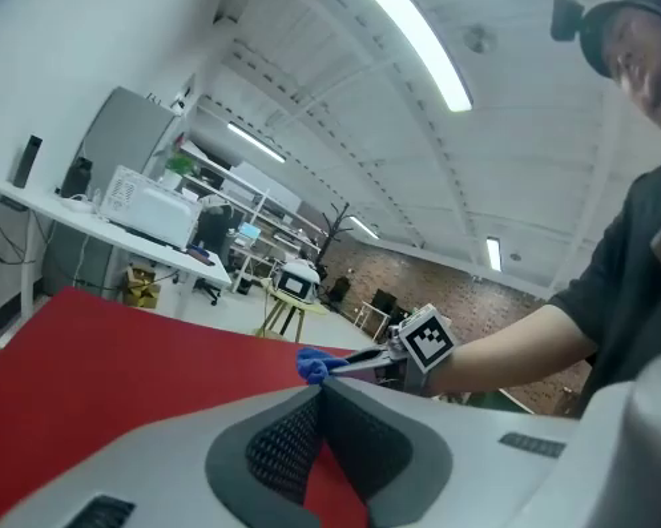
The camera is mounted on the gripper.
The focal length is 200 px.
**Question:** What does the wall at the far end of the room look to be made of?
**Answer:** Brick

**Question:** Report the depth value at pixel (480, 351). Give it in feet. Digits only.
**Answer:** 0.8

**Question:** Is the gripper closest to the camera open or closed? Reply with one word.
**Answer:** Closed

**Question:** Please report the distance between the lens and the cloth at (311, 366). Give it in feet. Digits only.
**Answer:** 0.9

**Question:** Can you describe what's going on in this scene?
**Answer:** In a large white-ceilinged room, a person in a dark shirt and a cap reaches in from the right, with a gripper device bearing a square black-and-white marker at their hand. A crumpled blue item is at the tips of the grippers, above a red surface. Behind are a white table with a white appliance on it, shelves, and a brick wall.

